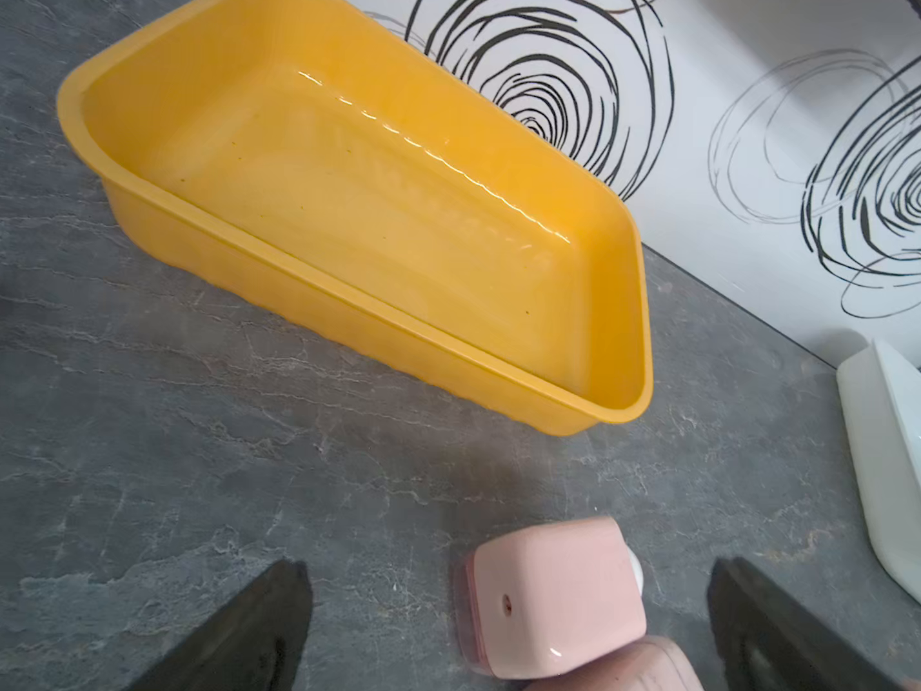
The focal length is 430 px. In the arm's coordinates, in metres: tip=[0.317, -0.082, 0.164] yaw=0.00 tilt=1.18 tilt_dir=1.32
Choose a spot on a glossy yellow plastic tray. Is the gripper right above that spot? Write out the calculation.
Glossy yellow plastic tray: pixel (302, 164)
Spot straight below the gripper: (334, 629)
Offset right in the image ≈ -0.088 m
Offset up in the image ≈ 0.273 m
Image right, in the arm's axes = (cos(yaw), sin(yaw)) = (cos(0.00), sin(0.00)) = (1.000, 0.000)
Image up, in the arm's axes = (-sin(yaw), cos(yaw)) = (0.000, 1.000)
Move = offset right * image right + offset up * image up = -0.088 * (1.000, 0.000) + 0.273 * (0.000, 1.000) = (-0.088, 0.273) m
New position = tip + move = (0.317, -0.082) + (-0.088, 0.273) = (0.229, 0.191) m
Length of the move = sqrt((-0.088)^2 + 0.273^2) = 0.287 m
Lined up (within 0.02 m)? 0.287 >= 0.02, so no
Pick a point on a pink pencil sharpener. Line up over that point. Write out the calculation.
Pink pencil sharpener: pixel (547, 587)
Spot straight below the gripper: (334, 629)
Offset right in the image ≈ 0.068 m
Offset up in the image ≈ 0.012 m
Image right, in the arm's axes = (cos(yaw), sin(yaw)) = (cos(0.00), sin(0.00)) = (1.000, 0.000)
Image up, in the arm's axes = (-sin(yaw), cos(yaw)) = (0.000, 1.000)
Move = offset right * image right + offset up * image up = 0.068 * (1.000, 0.000) + 0.012 * (0.000, 1.000) = (0.068, 0.012) m
New position = tip + move = (0.317, -0.082) + (0.068, 0.012) = (0.385, -0.070) m
Length of the move = sqrt(0.068^2 + 0.012^2) = 0.069 m
Lined up before moving (within 0.02 m)? 0.069 >= 0.02, so no
